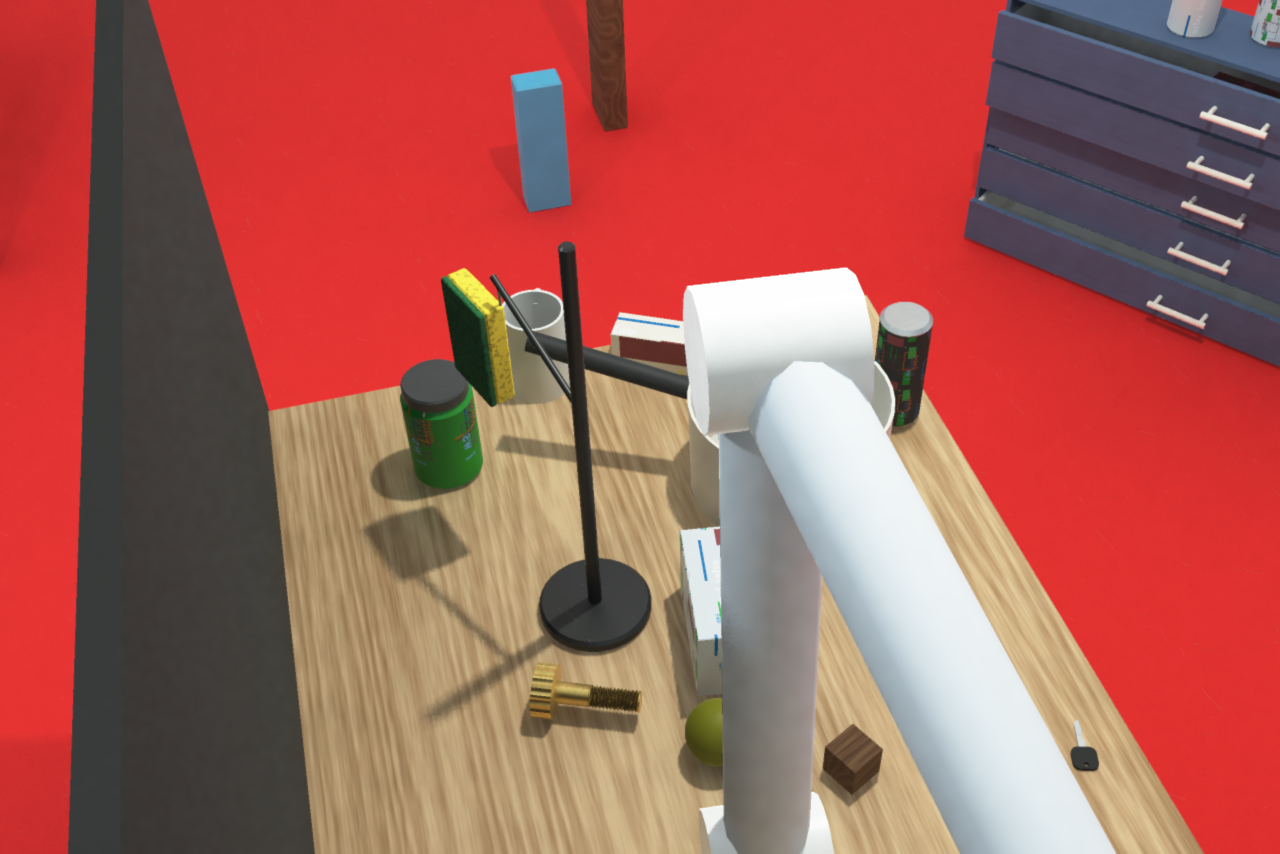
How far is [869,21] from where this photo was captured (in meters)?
3.36

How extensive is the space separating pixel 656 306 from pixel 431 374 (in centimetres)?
127.2

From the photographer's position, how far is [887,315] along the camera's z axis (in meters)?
1.41

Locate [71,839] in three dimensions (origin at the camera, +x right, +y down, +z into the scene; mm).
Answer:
(-224, 162, 552)

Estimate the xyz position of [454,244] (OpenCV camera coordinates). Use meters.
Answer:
(-0.367, -0.361, 2.775)

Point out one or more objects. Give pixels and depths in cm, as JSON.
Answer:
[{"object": "jar", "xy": [441, 424], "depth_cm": 137.0}, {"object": "bolt", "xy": [574, 694], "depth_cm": 121.7}]

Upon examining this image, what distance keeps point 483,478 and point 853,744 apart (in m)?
0.49

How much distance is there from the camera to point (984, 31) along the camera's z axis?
10.861 feet

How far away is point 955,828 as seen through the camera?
63.2 cm

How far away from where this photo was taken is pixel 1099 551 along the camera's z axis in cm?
216.7

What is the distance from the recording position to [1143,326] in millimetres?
2540

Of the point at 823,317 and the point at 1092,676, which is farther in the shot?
the point at 1092,676

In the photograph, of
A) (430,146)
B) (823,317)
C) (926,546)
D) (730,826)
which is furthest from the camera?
(430,146)

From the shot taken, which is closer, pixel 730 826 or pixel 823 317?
pixel 823 317

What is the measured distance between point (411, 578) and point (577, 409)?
1.060 ft

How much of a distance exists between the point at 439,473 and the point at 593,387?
0.711 feet

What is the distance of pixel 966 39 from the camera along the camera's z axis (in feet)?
10.78

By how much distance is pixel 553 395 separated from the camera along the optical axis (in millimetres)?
1525
